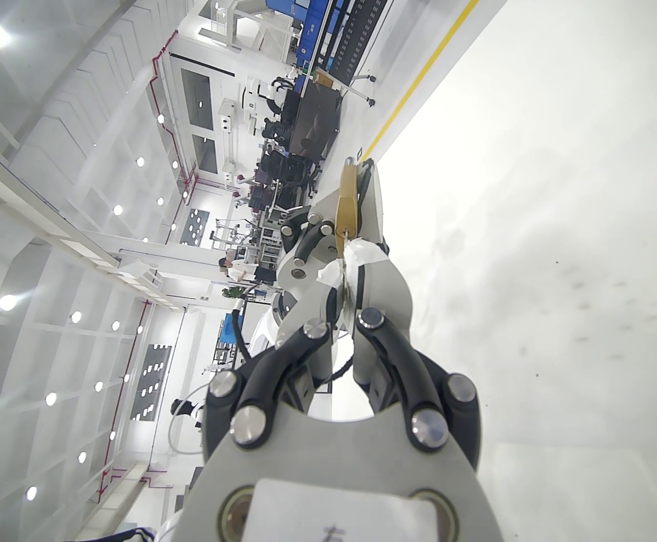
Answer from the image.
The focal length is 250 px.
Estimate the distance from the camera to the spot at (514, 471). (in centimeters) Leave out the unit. 19.7
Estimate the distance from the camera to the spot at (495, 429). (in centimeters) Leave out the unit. 22.1
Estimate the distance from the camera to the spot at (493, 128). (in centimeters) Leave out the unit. 28.7
